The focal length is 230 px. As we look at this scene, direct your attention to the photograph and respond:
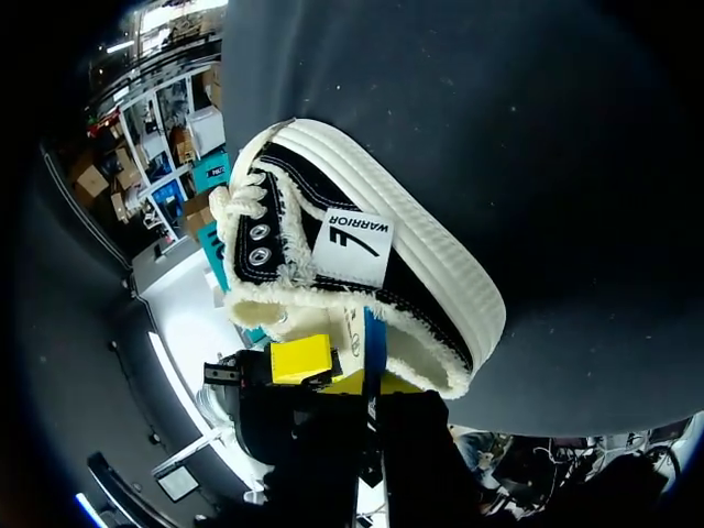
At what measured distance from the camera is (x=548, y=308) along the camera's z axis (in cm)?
9.1

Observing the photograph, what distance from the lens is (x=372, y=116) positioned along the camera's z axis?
0.11 metres

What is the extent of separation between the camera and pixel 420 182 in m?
0.12

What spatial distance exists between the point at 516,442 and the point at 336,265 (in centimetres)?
142.9

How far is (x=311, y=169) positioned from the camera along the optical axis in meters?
0.12

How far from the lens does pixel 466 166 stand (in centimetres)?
9.1

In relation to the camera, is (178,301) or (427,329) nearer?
(427,329)

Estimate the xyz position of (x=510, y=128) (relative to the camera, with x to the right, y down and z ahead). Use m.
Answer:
(0.057, -0.061, 0.064)

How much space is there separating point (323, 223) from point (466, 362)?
0.306 feet

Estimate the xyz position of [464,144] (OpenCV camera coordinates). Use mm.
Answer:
(44, -61, 85)

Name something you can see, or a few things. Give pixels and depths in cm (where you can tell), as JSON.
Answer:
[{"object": "shoe", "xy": [363, 237], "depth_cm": 10.4}, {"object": "insole", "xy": [354, 329]}]

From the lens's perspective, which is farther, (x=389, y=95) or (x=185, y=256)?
(x=185, y=256)

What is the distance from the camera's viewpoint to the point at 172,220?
2021 mm

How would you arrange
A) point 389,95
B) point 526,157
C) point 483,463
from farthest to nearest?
point 483,463 > point 389,95 > point 526,157

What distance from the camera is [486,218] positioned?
0.322ft

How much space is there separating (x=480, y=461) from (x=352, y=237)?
2080mm

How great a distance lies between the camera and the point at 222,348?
7.989 ft

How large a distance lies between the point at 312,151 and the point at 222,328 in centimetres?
314.0
